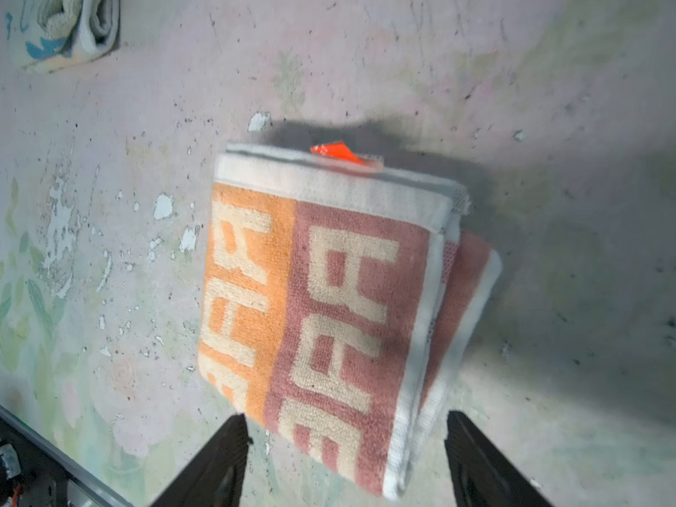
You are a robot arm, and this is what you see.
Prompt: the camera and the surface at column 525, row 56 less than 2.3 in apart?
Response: No

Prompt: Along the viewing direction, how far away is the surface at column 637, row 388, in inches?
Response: About 4.3 in

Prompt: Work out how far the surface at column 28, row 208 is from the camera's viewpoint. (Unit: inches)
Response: About 12.1 in

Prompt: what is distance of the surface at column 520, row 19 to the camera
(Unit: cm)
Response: About 12.6 cm

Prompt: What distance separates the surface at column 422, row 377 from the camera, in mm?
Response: About 117 mm

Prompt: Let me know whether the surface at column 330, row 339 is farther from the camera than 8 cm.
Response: Yes

